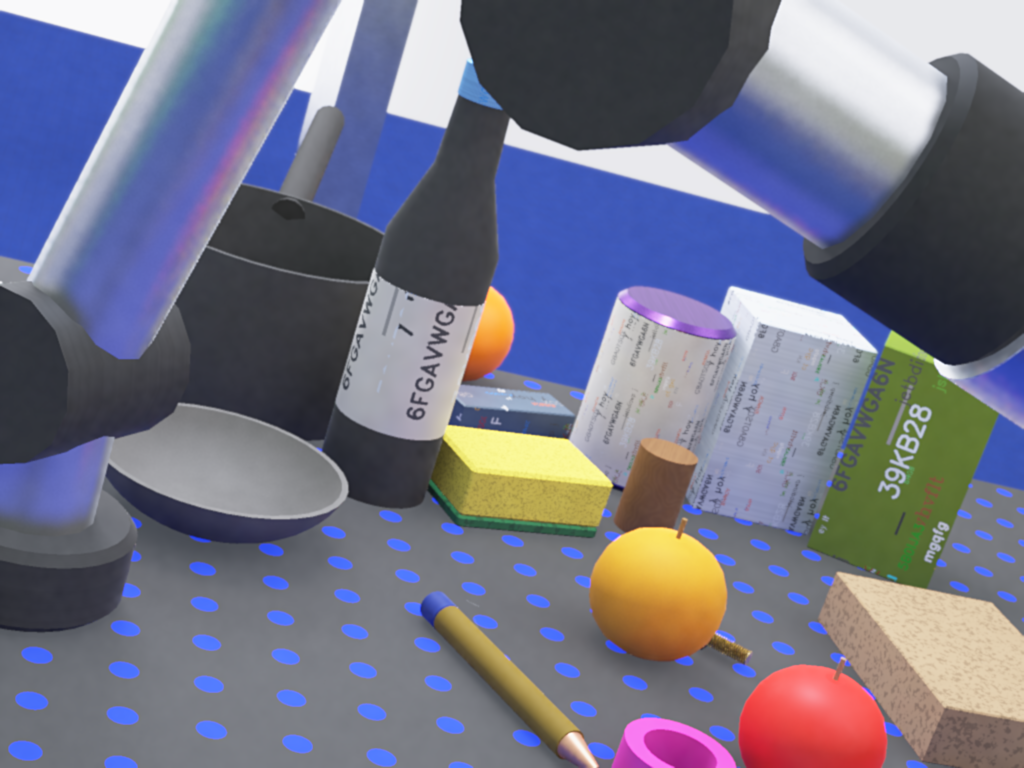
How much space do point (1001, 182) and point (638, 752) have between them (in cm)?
36.0

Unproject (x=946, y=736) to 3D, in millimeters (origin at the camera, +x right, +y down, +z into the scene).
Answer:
(203, 165, 827)

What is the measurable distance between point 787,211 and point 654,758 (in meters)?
0.336

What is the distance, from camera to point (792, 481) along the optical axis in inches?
41.91

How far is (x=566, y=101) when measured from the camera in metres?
0.410

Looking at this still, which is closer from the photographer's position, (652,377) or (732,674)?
(732,674)

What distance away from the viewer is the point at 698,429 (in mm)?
1054

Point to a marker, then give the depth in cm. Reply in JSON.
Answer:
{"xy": [507, 681], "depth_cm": 75.5}

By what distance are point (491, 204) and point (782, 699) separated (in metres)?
0.298

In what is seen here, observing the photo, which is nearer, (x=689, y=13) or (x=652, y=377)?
(x=689, y=13)

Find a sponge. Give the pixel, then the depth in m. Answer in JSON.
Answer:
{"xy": [517, 483], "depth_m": 0.931}

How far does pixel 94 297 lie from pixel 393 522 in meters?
0.284

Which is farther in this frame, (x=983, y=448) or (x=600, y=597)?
(x=983, y=448)

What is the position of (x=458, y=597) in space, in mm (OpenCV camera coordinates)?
(-26, 102, 846)

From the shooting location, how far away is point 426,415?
2.983ft

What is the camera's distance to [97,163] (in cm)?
65.1

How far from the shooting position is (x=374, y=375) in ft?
2.957

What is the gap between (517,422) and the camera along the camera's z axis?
1.075m

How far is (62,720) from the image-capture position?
0.646 metres
